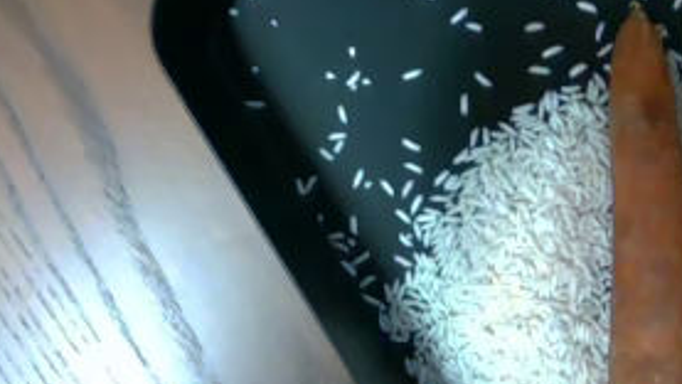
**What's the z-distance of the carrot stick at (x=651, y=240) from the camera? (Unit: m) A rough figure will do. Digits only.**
0.24

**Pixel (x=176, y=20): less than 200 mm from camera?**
No.

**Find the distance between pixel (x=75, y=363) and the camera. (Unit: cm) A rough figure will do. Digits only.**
28

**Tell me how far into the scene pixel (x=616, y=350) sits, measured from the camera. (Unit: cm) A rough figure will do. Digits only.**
25

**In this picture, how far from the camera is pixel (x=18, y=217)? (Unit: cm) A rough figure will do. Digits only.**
27

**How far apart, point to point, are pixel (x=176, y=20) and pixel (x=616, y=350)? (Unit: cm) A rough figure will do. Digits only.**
17

